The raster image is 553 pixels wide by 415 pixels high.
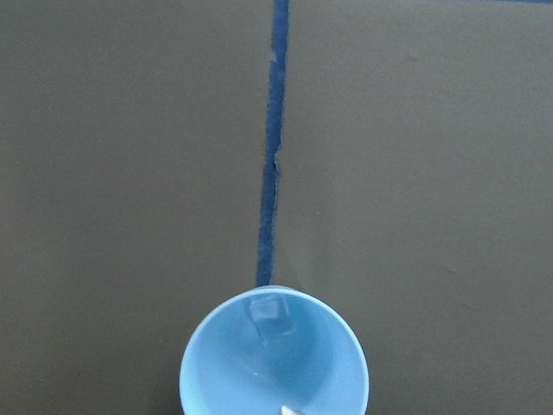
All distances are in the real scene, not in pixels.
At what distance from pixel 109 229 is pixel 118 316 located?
0.169ft

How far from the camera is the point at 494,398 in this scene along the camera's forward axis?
0.904 feet

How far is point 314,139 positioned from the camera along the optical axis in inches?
10.97

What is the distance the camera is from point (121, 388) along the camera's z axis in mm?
276

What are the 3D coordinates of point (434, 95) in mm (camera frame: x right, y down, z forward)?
(92, -66, 279)

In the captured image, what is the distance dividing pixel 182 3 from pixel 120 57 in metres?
0.049

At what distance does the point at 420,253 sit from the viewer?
0.277 metres

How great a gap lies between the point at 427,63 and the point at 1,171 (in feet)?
0.851

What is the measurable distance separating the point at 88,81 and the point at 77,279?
0.118 metres

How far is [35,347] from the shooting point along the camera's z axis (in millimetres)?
276

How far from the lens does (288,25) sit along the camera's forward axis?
28.0 centimetres

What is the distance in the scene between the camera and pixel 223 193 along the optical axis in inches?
10.95

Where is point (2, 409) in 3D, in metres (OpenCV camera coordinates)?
(-0.161, 0.119, 0.275)

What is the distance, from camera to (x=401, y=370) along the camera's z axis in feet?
0.905

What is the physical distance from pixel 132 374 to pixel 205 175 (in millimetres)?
124

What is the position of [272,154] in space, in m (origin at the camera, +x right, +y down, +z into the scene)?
(-0.002, -0.031, 0.279)

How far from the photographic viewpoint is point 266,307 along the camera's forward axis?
268 mm

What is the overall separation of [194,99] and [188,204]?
0.206ft
